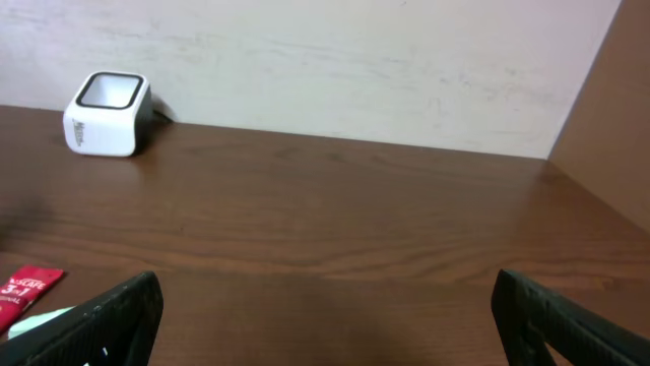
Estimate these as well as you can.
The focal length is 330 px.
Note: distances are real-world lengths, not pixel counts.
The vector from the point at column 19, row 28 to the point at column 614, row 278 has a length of 88.2 cm.
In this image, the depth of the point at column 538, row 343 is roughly 8.2 cm.
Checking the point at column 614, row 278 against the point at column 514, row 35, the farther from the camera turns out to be the point at column 514, row 35.
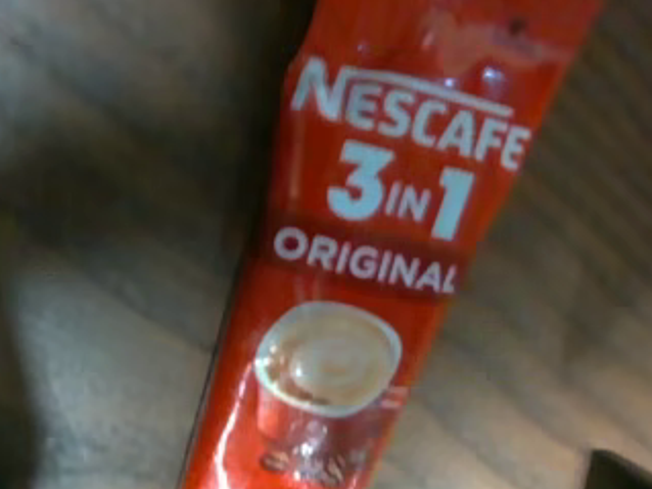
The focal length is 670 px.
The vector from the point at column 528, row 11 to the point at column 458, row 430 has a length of 6.7 cm.
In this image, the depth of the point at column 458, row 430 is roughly 11.3 cm.
